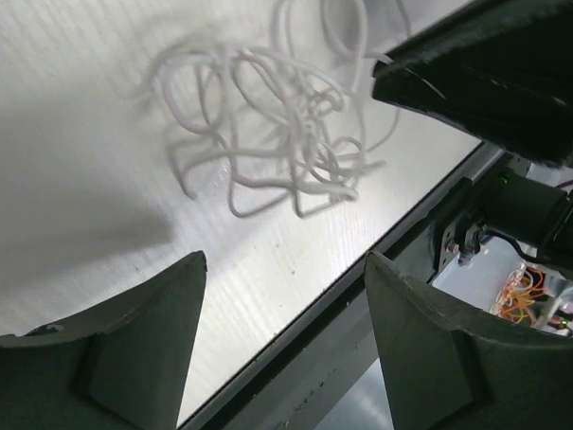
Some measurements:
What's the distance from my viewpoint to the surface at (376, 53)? The surface at (376, 53) sits about 188 mm away.
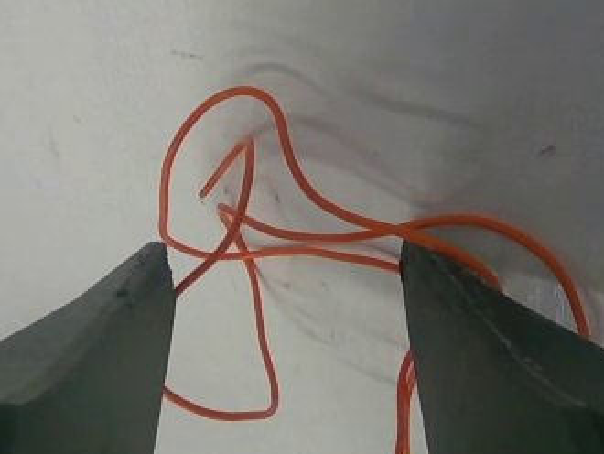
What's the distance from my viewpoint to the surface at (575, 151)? The surface at (575, 151) sits about 118 mm away.
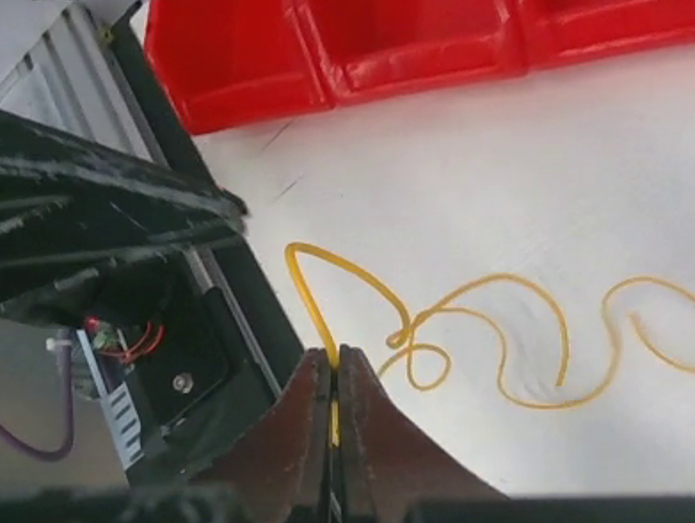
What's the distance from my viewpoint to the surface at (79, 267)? The surface at (79, 267) sits about 160 mm away.
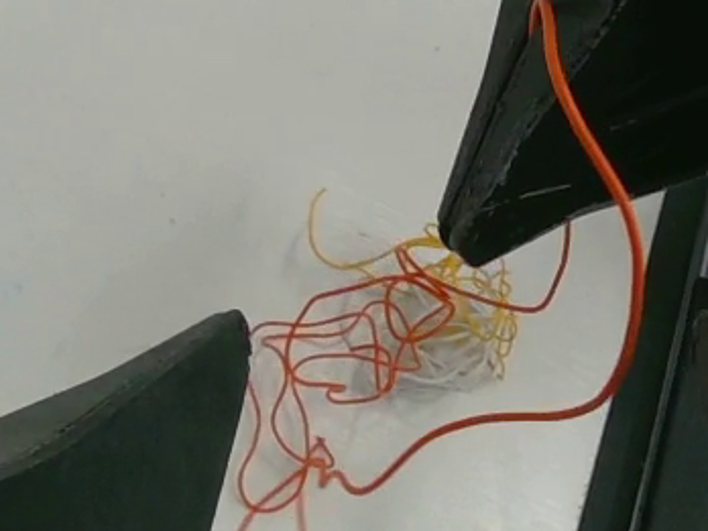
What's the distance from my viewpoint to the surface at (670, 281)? The surface at (670, 281) sits about 492 mm away.
